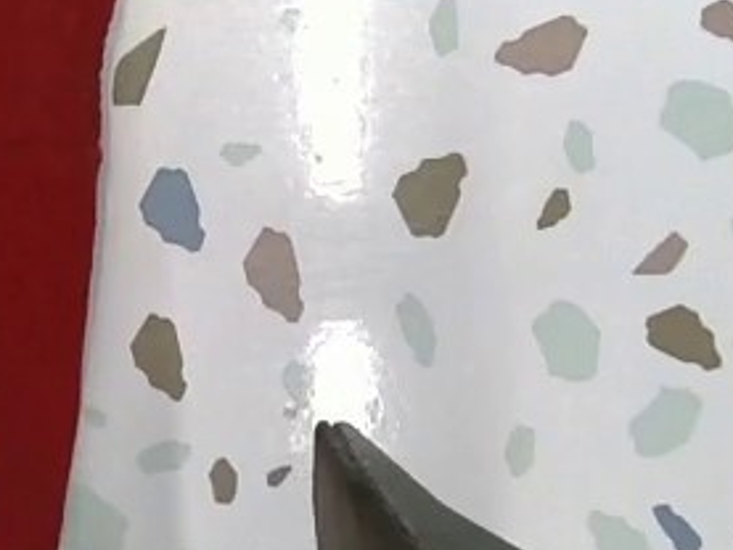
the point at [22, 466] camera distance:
0.211m.
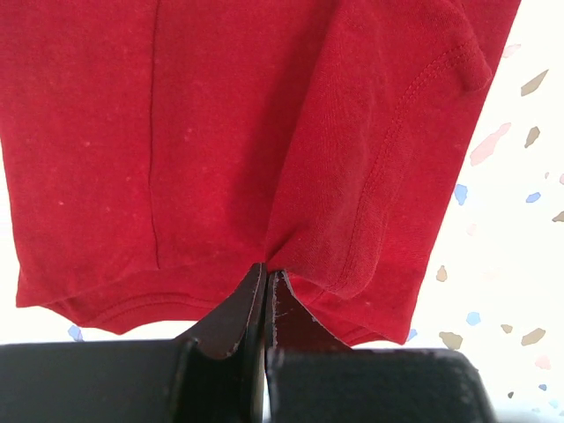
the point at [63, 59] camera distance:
0.178m.
